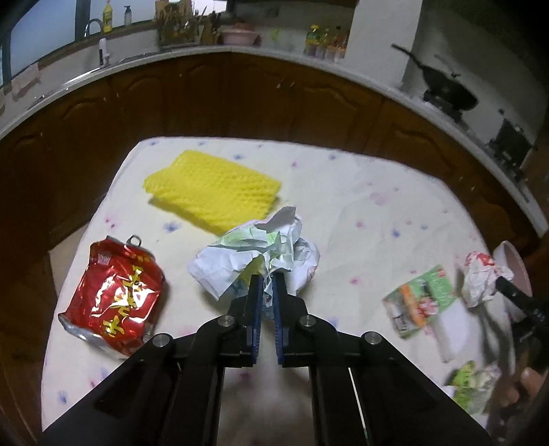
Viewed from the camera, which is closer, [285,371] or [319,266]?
[285,371]

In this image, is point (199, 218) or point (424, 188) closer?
point (199, 218)

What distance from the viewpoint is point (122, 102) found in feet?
2.224

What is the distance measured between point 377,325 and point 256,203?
6.85 inches

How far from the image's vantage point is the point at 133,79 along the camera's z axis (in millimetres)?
652

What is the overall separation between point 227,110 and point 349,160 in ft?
3.686

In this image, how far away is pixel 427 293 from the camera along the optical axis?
0.531 ft

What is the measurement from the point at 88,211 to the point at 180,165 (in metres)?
1.068

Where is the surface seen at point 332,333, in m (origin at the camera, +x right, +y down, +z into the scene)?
(0.021, 0.038, 0.066)

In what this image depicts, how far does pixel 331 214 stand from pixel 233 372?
0.644ft

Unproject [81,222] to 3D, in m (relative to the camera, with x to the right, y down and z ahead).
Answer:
(-1.050, -0.010, 0.809)

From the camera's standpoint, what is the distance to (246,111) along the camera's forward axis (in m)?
1.107

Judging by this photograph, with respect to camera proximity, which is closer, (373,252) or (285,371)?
(285,371)

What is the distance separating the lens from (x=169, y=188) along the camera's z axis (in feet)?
0.678

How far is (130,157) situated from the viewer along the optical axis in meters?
0.269

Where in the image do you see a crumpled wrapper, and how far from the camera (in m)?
(256, 257), 0.121 m

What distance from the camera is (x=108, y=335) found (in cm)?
9.6

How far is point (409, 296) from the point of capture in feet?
0.514
